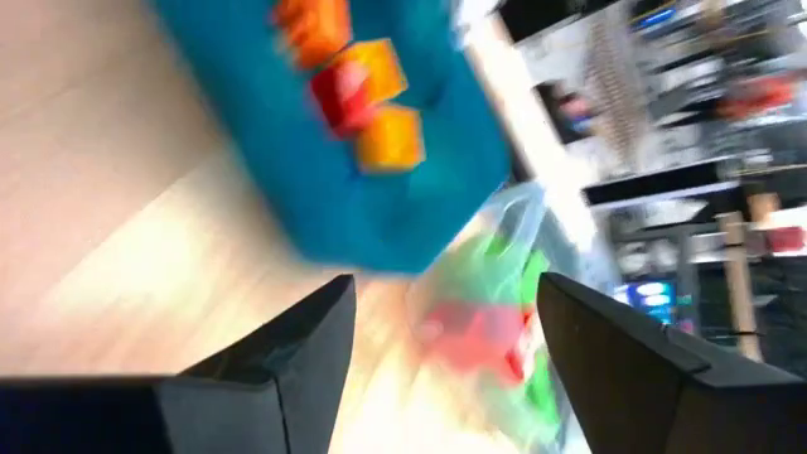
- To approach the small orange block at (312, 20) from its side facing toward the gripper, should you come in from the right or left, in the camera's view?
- Right.
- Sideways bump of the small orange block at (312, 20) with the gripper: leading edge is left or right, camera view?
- Left.
